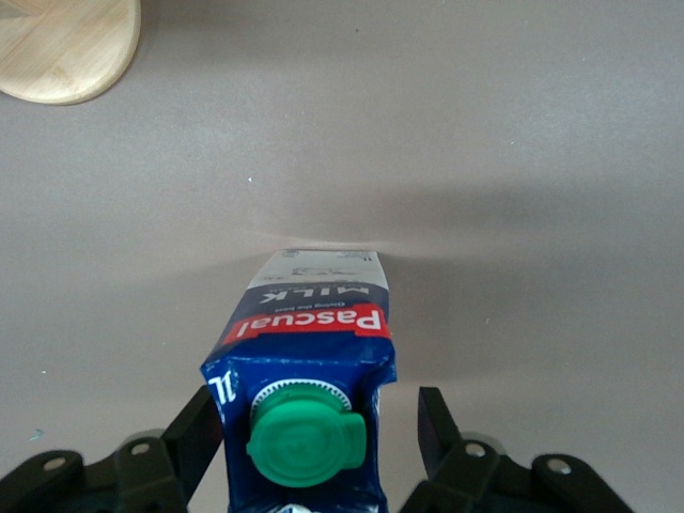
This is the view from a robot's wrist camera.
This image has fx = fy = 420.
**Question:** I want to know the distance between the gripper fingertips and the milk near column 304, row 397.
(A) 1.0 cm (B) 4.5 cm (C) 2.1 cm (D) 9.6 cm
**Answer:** (B)

